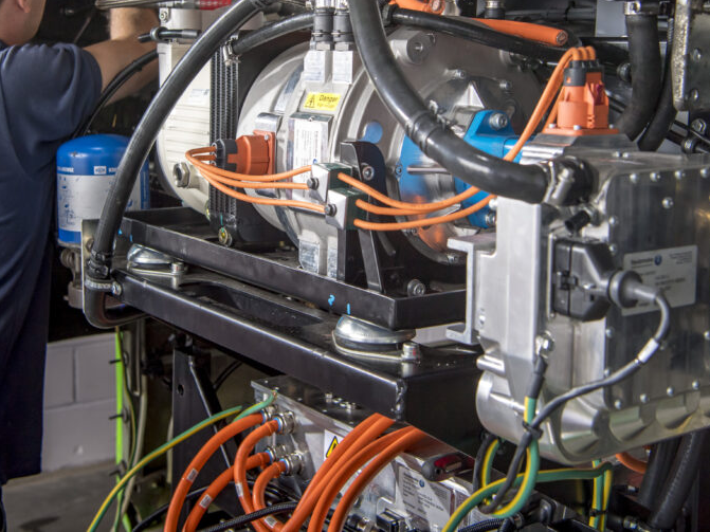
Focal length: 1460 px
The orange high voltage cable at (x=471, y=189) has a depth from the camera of one hundred eighty-one centimetres.
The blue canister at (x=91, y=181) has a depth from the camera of two hundred fifty-three centimetres.
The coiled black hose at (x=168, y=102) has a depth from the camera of two hundred seventeen centimetres.
